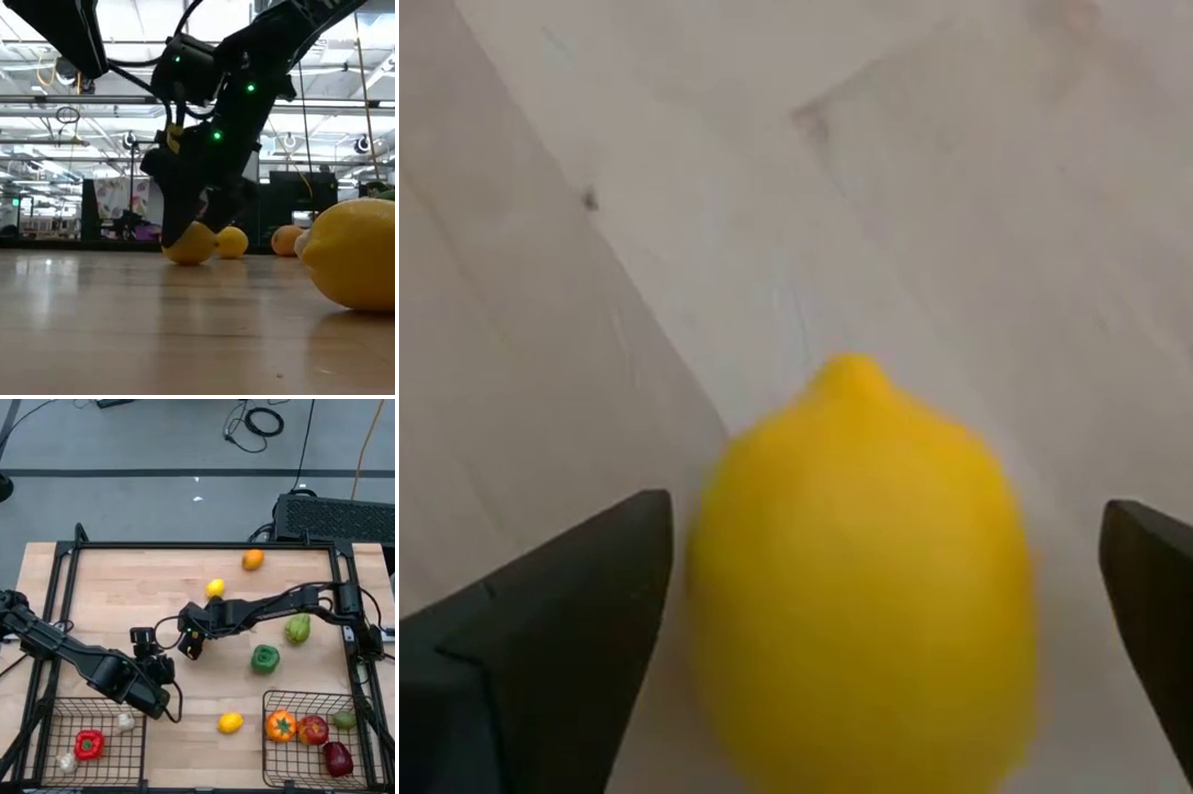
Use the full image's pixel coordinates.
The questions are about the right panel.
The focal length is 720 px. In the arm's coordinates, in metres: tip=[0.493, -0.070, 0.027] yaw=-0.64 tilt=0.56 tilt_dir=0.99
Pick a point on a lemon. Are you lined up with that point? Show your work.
Lemon: at (867, 583)
Going straight down, the gripper lands at: (898, 522)
Gap right in the image: about -0.005 m
Gap up in the image: about -0.009 m
Image right, in the arm's axes = (cos(yaw), sin(yaw)) = (cos(-0.64), sin(-0.64)) = (0.802, -0.597)
Image up, in the arm's axes = (-sin(yaw), cos(yaw)) = (0.597, 0.802)
Move = gap right * image right + gap up * image up = -0.005 * (0.802, -0.597) + (-0.009) * (0.597, 0.802) = (-0.009, -0.004) m
Target = tip + move = (0.493, -0.070) + (-0.009, -0.004) = (0.484, -0.074) m
Distance to move = sqrt((-0.009)^2 + (-0.004)^2) = 0.010 m
Lined up (within 0.02 m)? 0.010 < 0.02, so yes
